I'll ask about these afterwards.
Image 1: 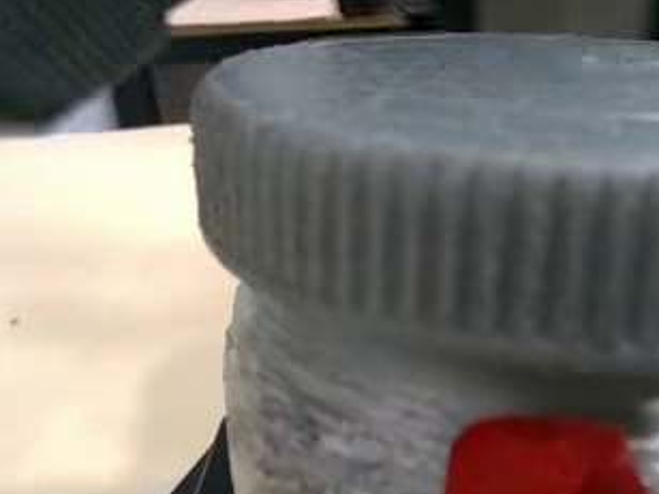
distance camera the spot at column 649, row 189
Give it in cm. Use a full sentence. In this image, the depth of the spot at column 649, row 189 is roughly 4.8cm.
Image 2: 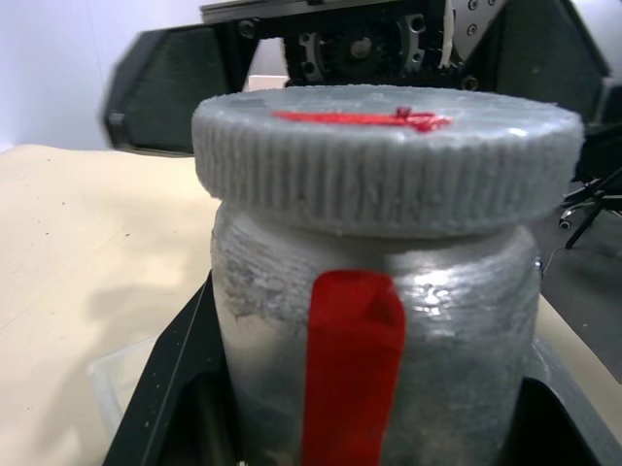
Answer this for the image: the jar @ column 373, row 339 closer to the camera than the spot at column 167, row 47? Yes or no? yes
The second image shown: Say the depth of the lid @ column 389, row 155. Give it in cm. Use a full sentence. The lid @ column 389, row 155 is at a depth of 5.1cm.
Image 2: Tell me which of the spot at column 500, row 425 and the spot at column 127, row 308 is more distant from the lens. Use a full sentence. Comparing the spot at column 127, row 308 and the spot at column 500, row 425, the more distant object is the spot at column 127, row 308.
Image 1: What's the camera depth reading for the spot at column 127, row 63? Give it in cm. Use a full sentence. The spot at column 127, row 63 sits 8.1cm from the camera.
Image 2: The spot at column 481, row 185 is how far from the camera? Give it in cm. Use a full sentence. The photo places the spot at column 481, row 185 at a depth of 5.3cm.
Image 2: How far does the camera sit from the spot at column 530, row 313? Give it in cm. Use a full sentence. The distance between the lens and the spot at column 530, row 313 is 6.1cm.
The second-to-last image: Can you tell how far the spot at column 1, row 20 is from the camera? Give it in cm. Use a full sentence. Seen from the camera, the spot at column 1, row 20 lies at a depth of 6.5cm.
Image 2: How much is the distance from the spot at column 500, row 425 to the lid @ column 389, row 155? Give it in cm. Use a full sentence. The vector from the spot at column 500, row 425 to the lid @ column 389, row 155 has a length of 4.8cm.
